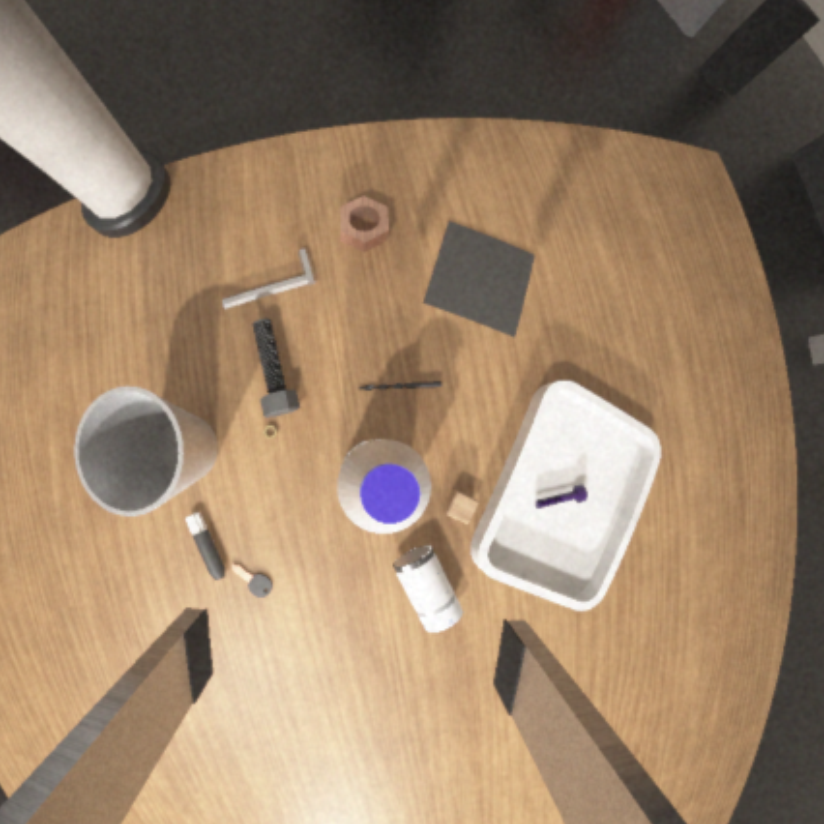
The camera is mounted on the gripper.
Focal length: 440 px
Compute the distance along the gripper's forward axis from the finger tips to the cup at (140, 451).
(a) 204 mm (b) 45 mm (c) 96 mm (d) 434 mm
a
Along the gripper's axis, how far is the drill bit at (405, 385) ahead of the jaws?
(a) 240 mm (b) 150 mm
a
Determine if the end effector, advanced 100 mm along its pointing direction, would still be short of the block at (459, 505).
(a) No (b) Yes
b
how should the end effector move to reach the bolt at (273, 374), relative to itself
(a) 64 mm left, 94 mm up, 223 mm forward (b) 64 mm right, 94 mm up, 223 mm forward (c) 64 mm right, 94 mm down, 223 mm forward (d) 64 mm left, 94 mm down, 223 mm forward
a
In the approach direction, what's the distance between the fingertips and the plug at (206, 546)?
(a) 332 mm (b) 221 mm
b
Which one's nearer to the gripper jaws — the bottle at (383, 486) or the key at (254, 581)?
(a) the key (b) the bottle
b
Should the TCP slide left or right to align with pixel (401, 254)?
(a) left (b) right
b
